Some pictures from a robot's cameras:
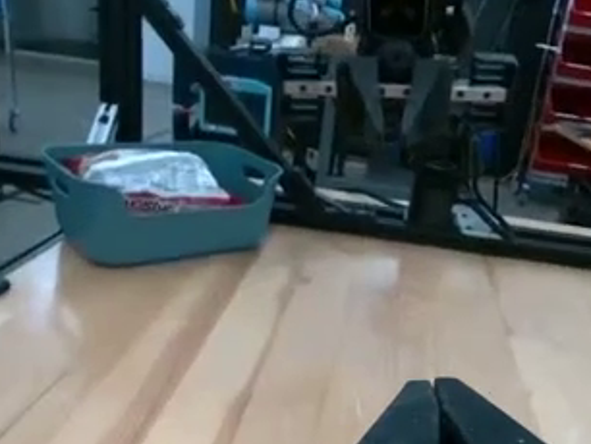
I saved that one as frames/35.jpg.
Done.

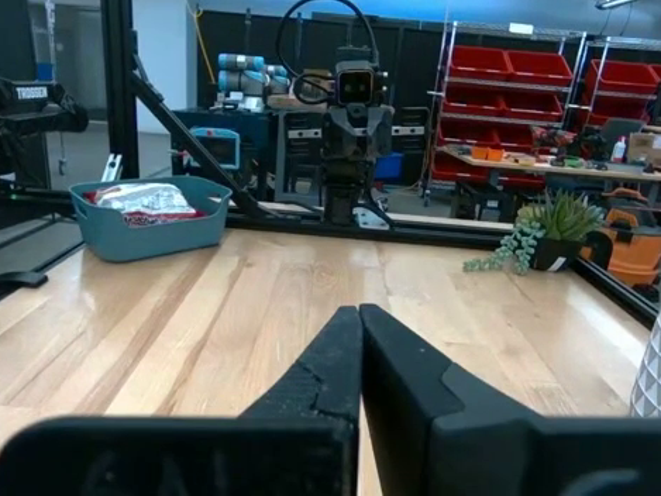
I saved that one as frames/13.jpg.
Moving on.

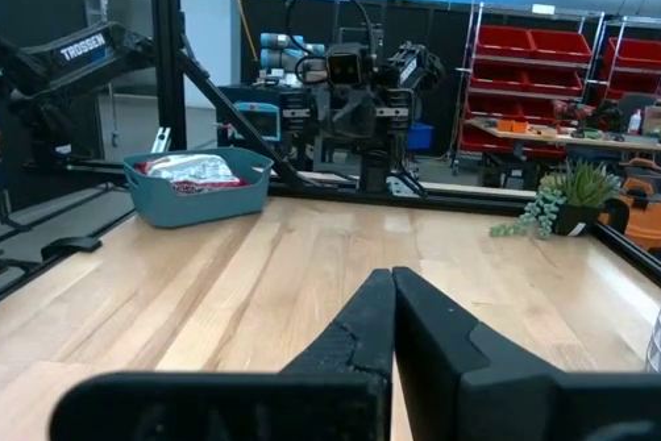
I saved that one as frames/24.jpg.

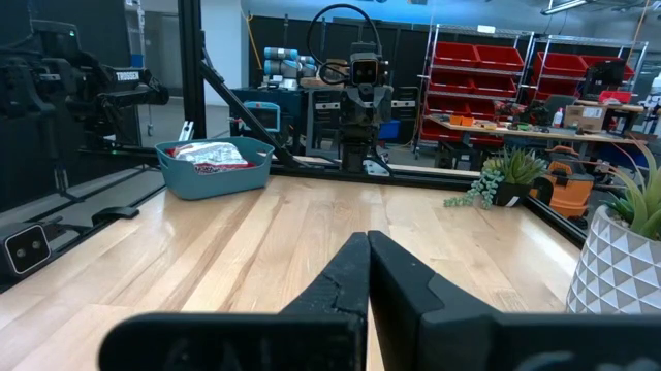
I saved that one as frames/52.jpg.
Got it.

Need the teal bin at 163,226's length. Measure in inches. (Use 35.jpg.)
Around 7.7 inches long.

